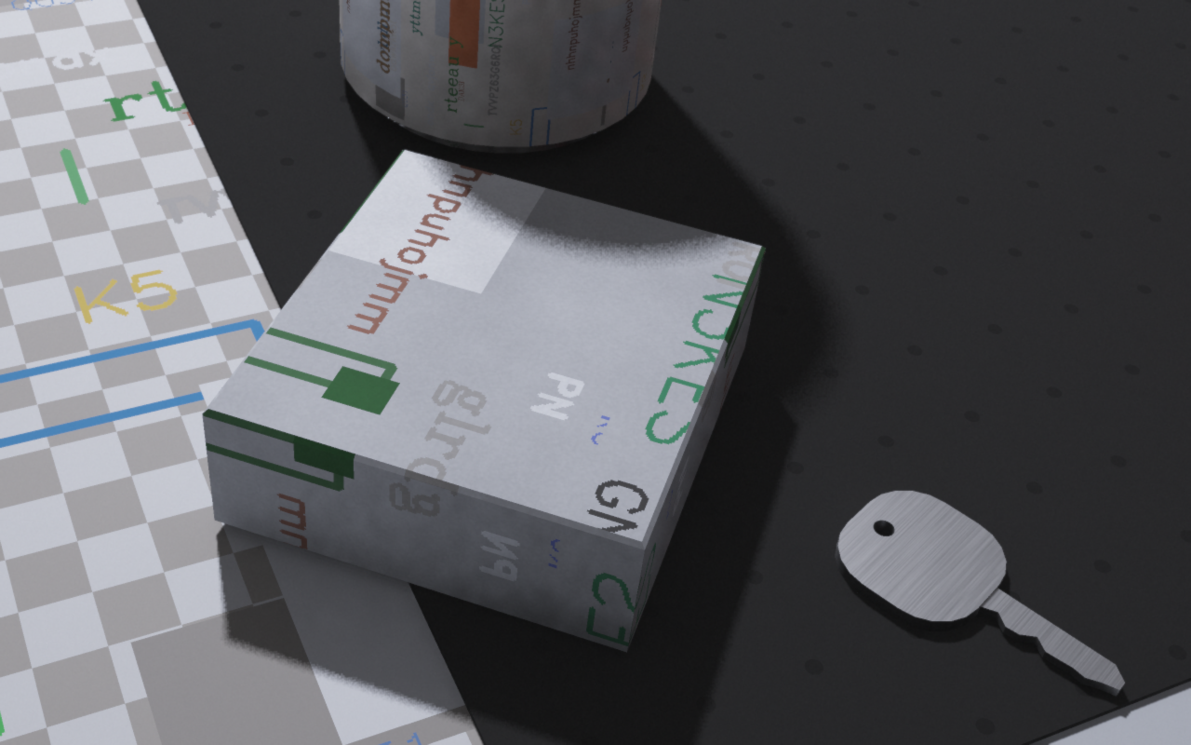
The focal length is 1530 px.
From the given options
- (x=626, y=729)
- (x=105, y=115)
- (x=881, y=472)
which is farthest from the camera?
(x=105, y=115)

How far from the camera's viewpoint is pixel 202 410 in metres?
0.294

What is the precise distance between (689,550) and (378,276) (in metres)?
0.076

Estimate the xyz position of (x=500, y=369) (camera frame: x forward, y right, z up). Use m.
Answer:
(0.267, -0.017, 0.001)

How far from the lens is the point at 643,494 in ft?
0.815

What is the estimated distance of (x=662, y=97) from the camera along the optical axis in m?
0.388

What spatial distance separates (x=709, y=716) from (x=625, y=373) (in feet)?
0.198

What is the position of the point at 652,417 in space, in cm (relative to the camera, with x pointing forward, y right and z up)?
(26.2, 1.0, -0.8)

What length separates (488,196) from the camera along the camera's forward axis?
0.303 meters

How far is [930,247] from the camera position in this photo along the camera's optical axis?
0.352 meters

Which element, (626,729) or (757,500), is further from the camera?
(757,500)

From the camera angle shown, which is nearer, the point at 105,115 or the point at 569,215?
the point at 569,215

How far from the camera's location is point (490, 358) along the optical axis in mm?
269

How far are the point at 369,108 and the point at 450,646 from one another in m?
0.162

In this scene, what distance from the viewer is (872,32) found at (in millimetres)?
422

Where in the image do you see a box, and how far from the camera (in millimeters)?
(489, 395), 262 millimeters

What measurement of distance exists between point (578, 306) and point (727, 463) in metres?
0.043

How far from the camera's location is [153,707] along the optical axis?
24.5cm
